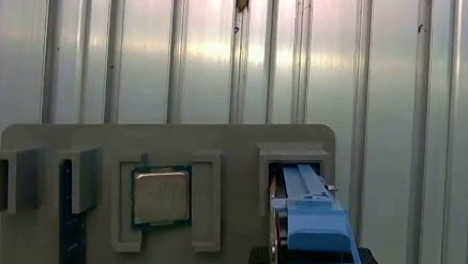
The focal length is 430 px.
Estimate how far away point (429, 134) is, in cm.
27.8
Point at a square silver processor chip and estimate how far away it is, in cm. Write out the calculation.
Pixel: (159, 189)
Opposite edges: (133, 198), (189, 196)
Apparent size = sqrt((189 - 133)^2 + (198 - 196)^2) = 56 px
Physical size: about 3.2 cm
Depth = focal length * physical size / apparent size = 430 * 3.2 / 56 = 24.6 cm
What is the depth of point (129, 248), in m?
0.251
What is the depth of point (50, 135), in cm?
26.2
